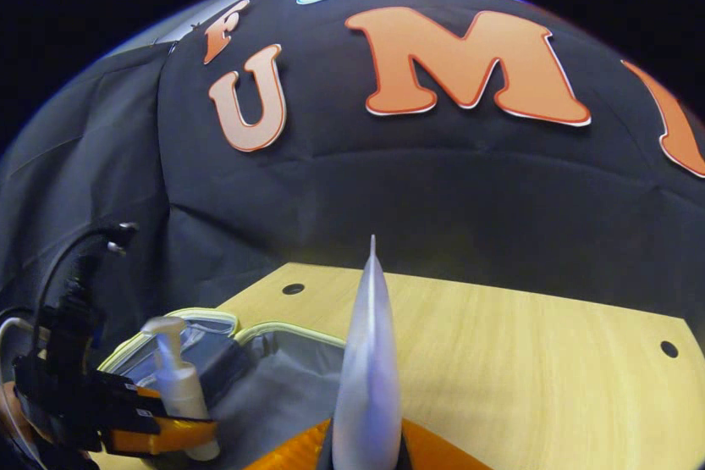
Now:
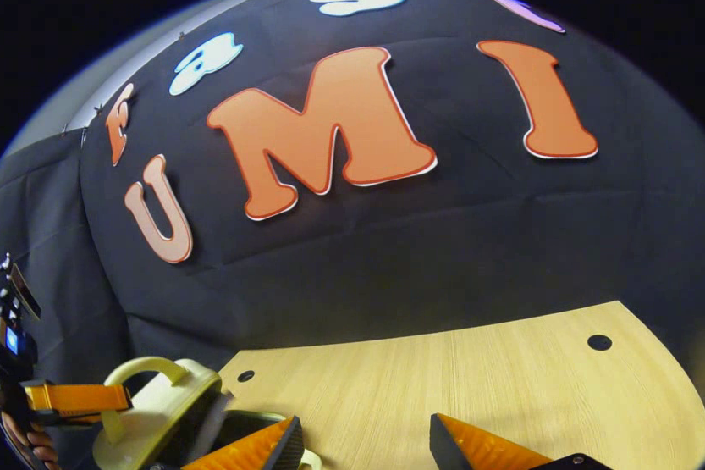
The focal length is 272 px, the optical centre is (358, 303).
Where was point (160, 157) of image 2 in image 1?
[275, 46]
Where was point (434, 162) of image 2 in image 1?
[588, 120]
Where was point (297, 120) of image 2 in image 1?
[455, 42]
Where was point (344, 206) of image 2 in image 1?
[484, 125]
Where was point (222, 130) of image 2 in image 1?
[361, 31]
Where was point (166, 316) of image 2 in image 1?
[216, 212]
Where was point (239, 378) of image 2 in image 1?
[285, 290]
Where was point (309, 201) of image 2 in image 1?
[446, 112]
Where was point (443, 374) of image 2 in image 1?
[533, 334]
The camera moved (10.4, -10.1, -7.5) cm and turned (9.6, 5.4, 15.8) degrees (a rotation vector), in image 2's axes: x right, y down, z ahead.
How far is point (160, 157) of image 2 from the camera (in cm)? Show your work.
Same point in image 1: (275, 46)
Lens distortion: too large to triangulate
Estimated depth ≈ 43.4 cm
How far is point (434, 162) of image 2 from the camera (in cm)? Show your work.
Same point in image 1: (588, 120)
Lens distortion: too large to triangulate
Estimated depth ≈ 35.7 cm
